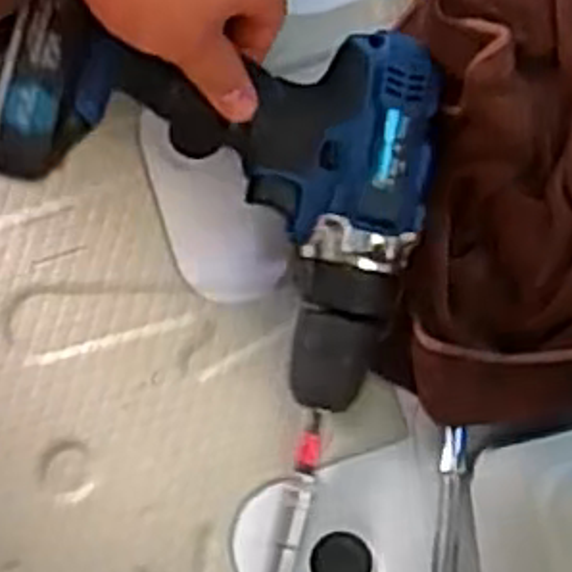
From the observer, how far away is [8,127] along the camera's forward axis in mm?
476

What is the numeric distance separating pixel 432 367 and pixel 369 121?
0.122 meters

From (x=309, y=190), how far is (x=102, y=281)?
128mm

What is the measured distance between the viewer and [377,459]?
1.845 feet

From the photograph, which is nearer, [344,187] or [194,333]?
[344,187]

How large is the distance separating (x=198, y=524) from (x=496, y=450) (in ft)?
0.504

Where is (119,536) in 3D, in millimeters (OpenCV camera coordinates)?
(-83, 126, 563)

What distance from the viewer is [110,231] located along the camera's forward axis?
23.35 inches

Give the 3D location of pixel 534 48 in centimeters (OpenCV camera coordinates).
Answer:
(11.9, -11.4, 52.4)

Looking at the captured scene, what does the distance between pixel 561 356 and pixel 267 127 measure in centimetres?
17.8

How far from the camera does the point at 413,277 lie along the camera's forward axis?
54.1 cm

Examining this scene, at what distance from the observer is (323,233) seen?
1.747 ft

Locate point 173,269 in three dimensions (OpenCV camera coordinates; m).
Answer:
(-0.059, -0.009, 0.587)

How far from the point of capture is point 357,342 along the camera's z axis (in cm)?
53.9

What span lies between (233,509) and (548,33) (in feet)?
0.923

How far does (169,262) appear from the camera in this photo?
589 mm

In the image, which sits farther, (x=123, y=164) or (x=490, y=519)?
(x=123, y=164)

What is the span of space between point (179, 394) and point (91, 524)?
0.078 meters

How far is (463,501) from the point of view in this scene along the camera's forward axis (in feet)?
1.806

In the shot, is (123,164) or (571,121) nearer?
(571,121)

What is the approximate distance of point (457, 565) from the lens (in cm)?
54.5
